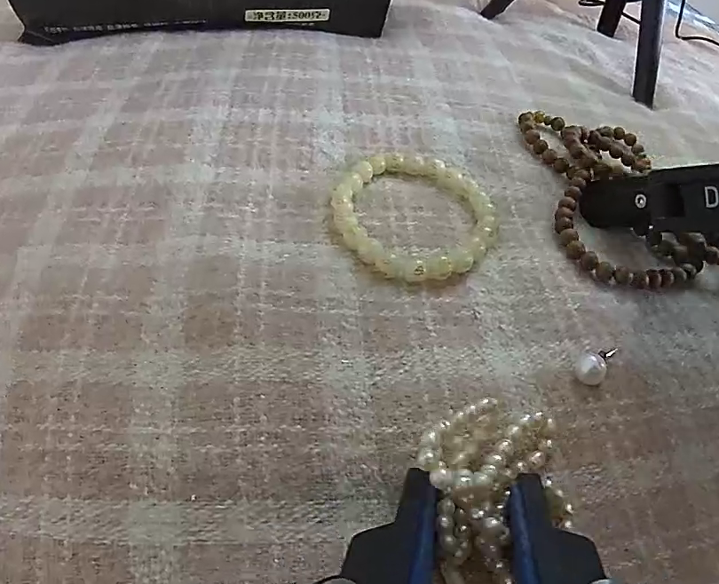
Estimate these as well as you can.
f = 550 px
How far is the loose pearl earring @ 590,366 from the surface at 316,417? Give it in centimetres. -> approximately 7.5 centimetres
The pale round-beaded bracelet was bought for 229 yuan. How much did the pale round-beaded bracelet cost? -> It cost 229 yuan.
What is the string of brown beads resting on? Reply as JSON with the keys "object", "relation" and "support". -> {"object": "string of brown beads", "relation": "on", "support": "plaid cloth"}
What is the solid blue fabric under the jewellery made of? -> The fabric under the jewellery isn't solid blue; it has a pinkish-beige and whitish plaid pattern, and the photo doesn't establish what it's made of.
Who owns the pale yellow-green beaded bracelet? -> The photo can't tell us who owns the bracelet.
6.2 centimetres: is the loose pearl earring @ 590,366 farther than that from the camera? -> yes
